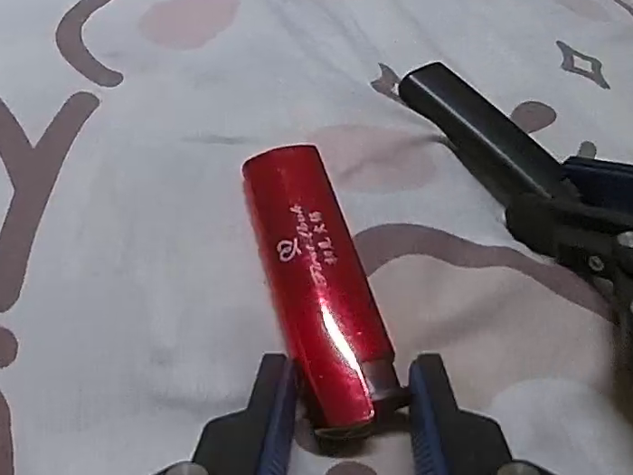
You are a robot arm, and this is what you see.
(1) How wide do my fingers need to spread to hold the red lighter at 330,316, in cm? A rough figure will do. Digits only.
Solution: 2
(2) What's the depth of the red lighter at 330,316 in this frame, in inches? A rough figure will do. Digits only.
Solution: 5
